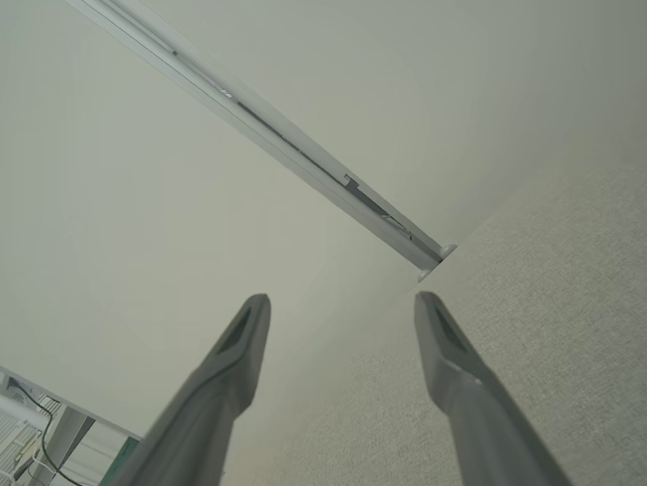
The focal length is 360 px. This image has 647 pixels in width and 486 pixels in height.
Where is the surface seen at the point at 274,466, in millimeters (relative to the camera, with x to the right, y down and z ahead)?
(-70, 311, 479)

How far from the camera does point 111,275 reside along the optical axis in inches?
33.80

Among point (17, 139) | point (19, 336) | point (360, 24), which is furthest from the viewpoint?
point (19, 336)

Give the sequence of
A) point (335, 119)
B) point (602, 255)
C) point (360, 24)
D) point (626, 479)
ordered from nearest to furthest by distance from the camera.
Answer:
point (626, 479) < point (602, 255) < point (360, 24) < point (335, 119)

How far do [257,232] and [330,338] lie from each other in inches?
12.37

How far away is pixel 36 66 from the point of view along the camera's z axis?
0.684 m

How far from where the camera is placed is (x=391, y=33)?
620mm

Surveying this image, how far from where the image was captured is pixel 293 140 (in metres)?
0.708

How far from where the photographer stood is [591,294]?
238 mm

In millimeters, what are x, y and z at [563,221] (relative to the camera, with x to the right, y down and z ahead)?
(213, -19, 312)

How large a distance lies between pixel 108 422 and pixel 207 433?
50.14 inches

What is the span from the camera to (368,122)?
681 millimetres

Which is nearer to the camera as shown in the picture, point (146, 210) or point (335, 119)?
point (335, 119)

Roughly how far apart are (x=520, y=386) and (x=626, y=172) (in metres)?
0.201

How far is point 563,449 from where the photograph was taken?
18.6 centimetres

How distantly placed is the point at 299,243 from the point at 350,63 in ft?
1.153

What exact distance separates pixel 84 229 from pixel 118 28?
416 mm

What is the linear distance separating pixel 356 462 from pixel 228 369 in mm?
314

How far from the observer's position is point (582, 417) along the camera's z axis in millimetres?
190

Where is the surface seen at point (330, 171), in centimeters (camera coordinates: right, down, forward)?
(1.2, -14.0, 72.5)

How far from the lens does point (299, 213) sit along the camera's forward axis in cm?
75.6

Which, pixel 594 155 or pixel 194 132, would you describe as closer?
pixel 594 155
